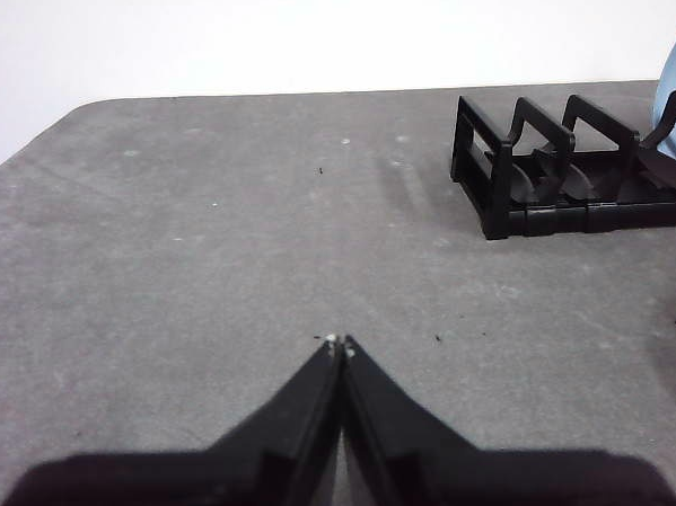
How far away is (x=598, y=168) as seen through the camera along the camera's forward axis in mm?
478

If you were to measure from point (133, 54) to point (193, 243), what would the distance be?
437 millimetres

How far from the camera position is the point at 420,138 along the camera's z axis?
0.583m

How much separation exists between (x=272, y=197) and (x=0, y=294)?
0.220m

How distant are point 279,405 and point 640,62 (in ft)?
2.822

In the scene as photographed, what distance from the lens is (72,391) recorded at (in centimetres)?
28.0

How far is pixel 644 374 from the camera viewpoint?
11.05 inches

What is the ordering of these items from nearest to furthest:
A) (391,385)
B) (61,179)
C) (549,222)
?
(391,385)
(549,222)
(61,179)

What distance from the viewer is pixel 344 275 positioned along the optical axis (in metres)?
0.364

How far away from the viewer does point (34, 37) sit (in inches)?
27.03

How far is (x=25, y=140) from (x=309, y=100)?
1.397ft

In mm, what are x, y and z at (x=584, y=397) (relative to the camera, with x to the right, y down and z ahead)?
(129, 76, 269)

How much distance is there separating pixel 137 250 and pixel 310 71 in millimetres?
441

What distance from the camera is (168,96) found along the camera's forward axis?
2.434ft

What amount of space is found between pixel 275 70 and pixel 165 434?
59.1 cm

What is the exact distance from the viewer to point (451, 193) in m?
0.467

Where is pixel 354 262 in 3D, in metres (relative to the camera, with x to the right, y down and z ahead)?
(0.013, 0.007, 0.377)

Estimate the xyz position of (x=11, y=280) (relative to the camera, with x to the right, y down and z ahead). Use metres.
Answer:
(-0.232, 0.019, 0.368)

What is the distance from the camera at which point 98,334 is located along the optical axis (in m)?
0.317

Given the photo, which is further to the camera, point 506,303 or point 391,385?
point 506,303

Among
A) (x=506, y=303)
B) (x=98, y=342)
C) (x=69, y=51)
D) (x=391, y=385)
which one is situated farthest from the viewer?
(x=69, y=51)

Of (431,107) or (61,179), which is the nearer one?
(61,179)
